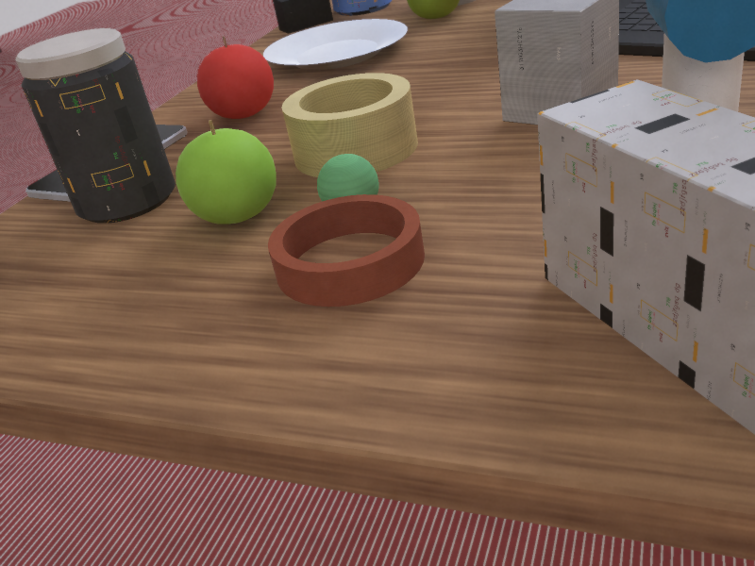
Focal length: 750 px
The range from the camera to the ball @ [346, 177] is 19.5 inches.
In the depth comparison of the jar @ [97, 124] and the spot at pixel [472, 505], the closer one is the spot at pixel [472, 505].
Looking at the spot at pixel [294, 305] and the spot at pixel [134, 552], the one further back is the spot at pixel [134, 552].
